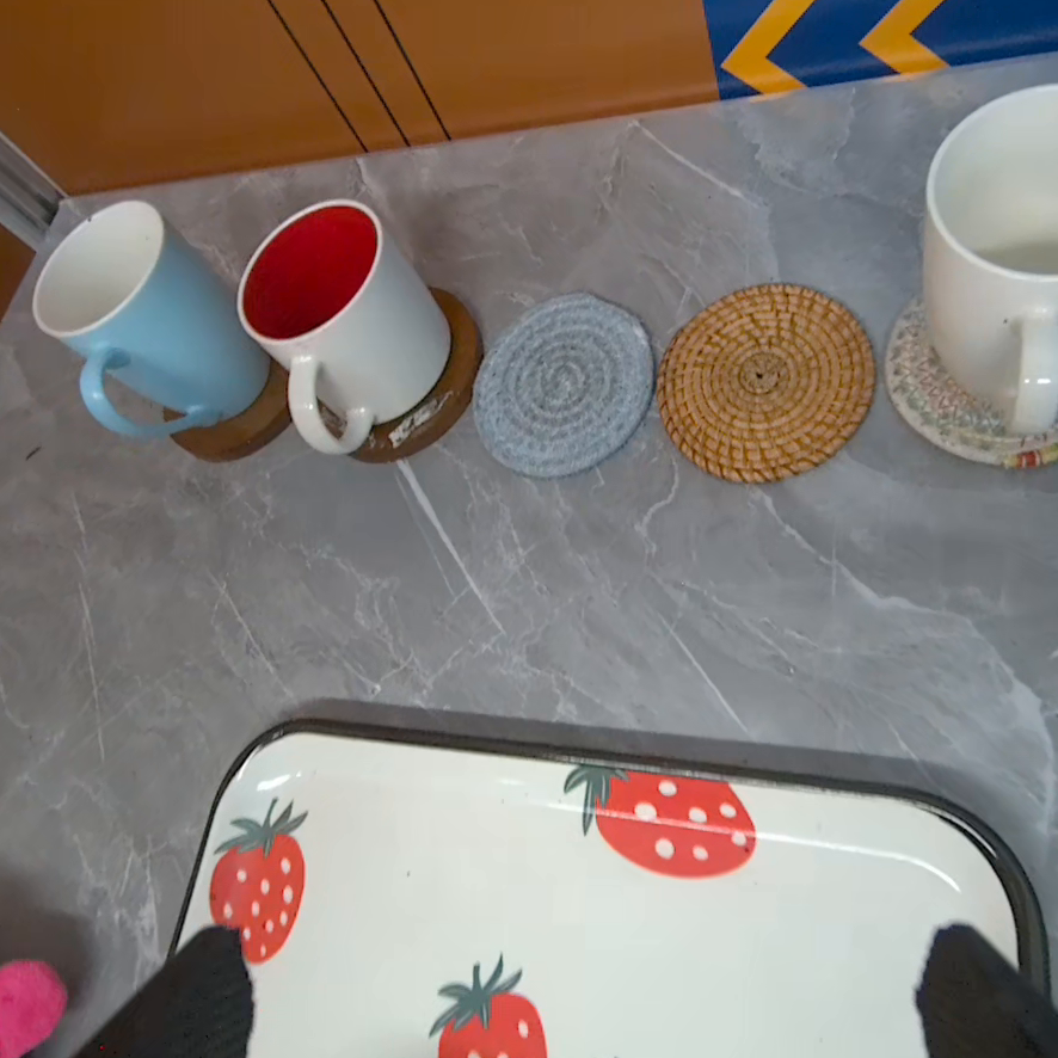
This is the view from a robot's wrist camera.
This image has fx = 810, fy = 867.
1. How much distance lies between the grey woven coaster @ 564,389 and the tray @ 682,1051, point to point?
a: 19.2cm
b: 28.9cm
b
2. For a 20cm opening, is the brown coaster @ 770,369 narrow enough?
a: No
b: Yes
b
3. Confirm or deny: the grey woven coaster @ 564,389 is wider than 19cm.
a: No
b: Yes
a
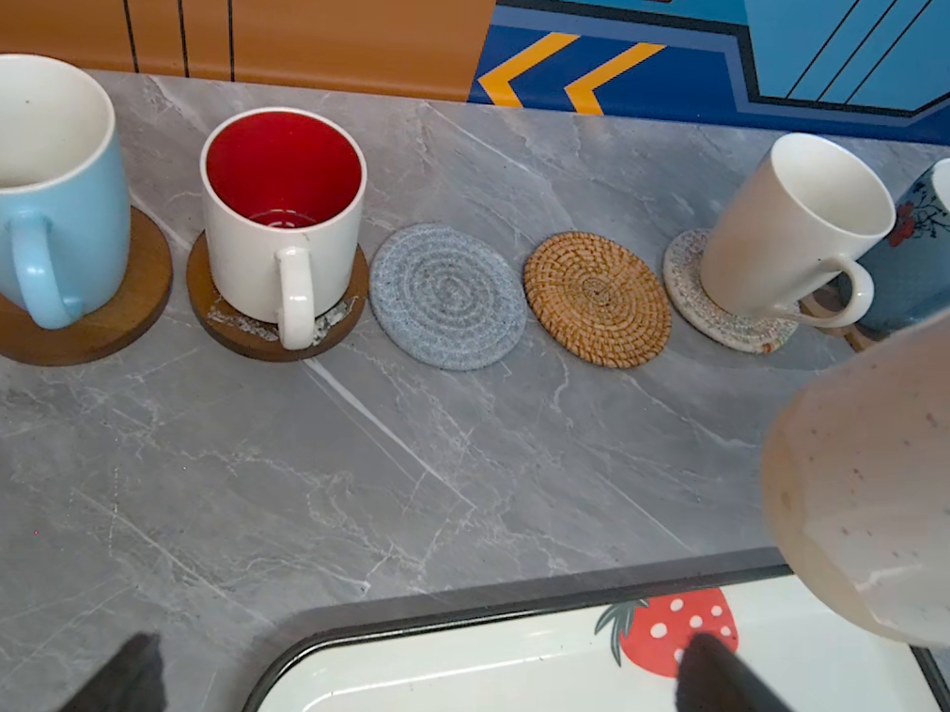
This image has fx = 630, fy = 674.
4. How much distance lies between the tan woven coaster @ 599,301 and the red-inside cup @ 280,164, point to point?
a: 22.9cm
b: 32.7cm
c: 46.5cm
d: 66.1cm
a
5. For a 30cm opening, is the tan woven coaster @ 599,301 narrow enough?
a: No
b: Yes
b
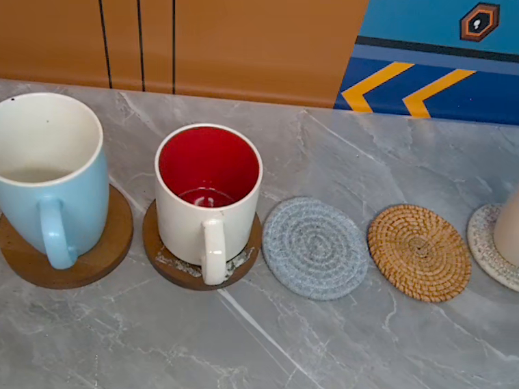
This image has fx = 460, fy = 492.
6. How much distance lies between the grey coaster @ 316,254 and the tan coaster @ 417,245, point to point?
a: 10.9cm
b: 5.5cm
a
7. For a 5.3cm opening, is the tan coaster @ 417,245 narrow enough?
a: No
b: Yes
a
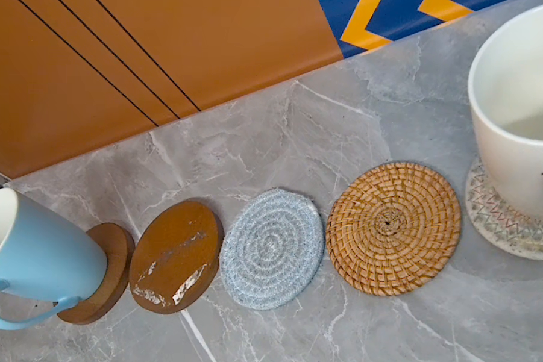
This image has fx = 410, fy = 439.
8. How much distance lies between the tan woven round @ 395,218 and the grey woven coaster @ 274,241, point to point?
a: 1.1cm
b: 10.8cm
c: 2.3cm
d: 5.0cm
b
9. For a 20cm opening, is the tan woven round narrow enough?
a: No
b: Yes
b
